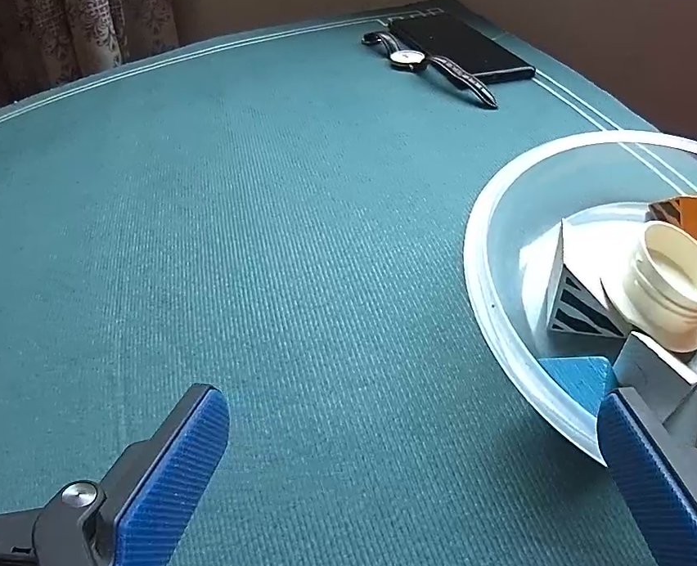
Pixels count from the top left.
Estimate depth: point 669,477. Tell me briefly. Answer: Maybe 0.070 metres.
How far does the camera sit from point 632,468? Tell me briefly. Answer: I'd say 0.084 metres.
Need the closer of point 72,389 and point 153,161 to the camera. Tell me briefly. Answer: Looks like point 72,389.
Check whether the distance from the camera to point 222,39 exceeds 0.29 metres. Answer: Yes.
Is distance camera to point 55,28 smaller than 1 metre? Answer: Yes.
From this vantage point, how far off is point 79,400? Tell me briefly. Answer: It's 0.204 metres away.
